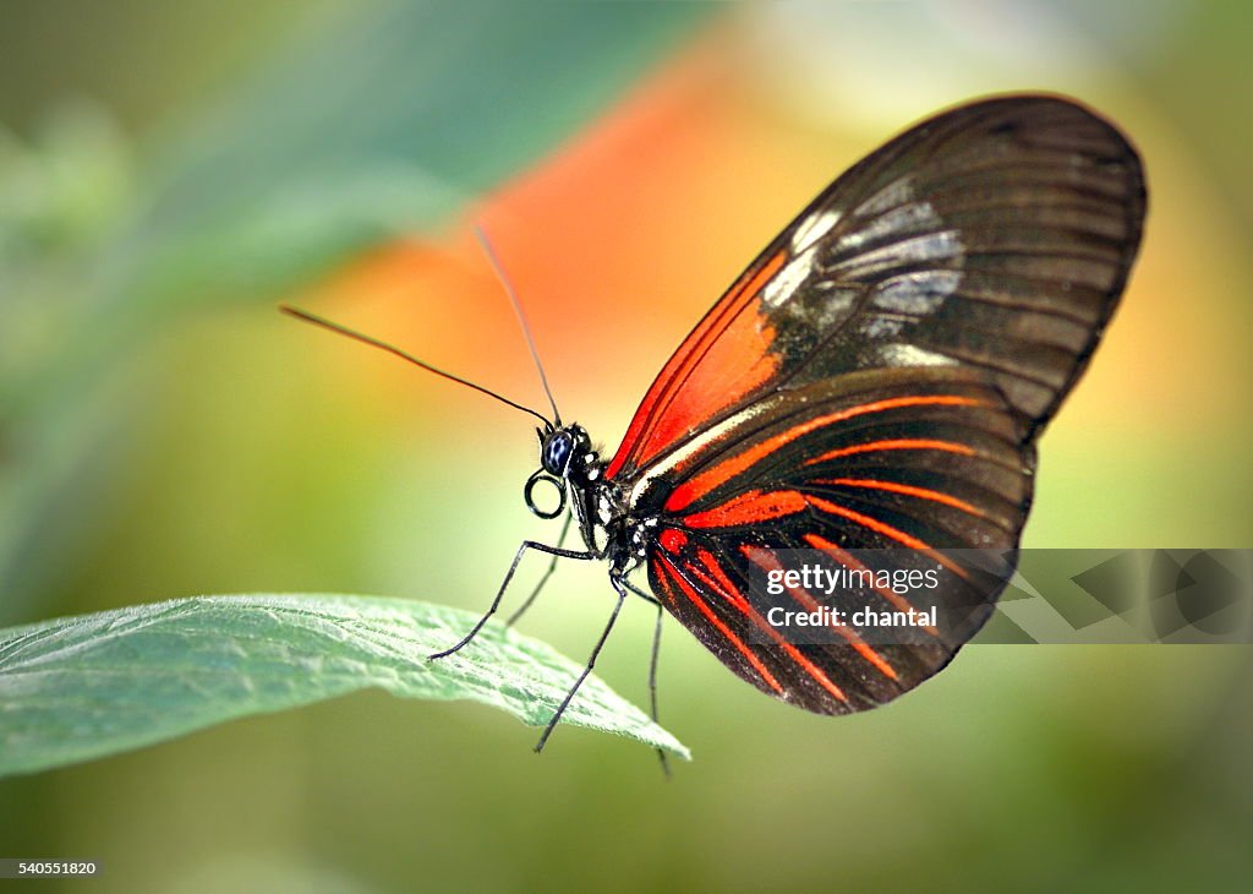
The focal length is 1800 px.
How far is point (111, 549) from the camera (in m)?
0.15
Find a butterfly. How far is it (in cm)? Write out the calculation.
Position in the image: (862, 397)
Edges: (541, 741), (1111, 126)
Apparent size = √((1111 - 541)² + (741 - 126)²) = 839 px
Actual size ≈ 5.1 cm
Depth = focal length · actual size / apparent size = 1800 · 5.1 / 839 = 10.9 cm
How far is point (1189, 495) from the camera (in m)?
0.17
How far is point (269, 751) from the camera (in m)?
0.14
